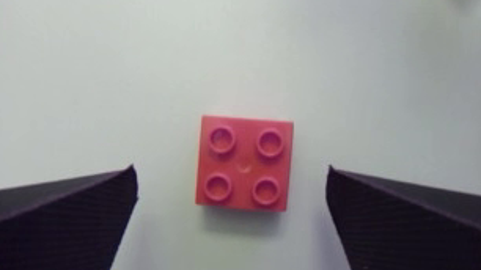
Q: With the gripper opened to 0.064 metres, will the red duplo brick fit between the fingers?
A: Yes
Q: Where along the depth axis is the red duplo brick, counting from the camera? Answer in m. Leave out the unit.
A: 0.117
